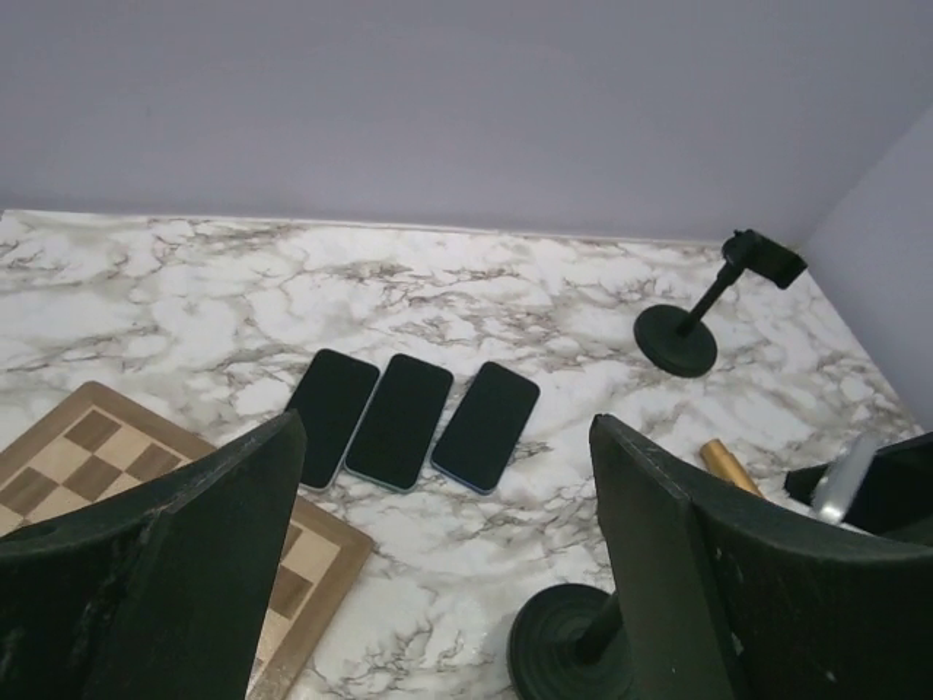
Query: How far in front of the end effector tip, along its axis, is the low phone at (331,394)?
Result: 25.0 cm along the approach axis.
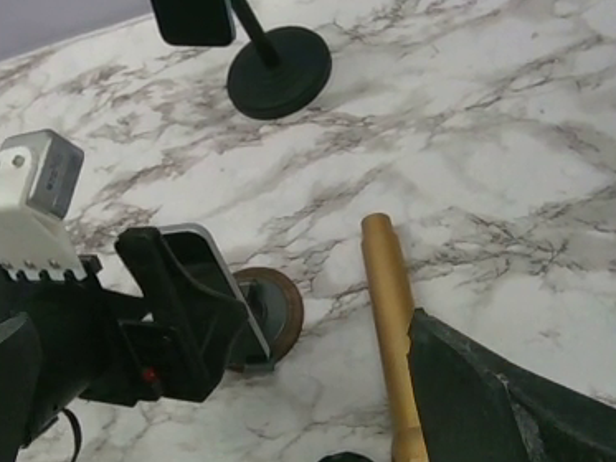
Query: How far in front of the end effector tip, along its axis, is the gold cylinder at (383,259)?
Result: 23.7 cm along the approach axis.
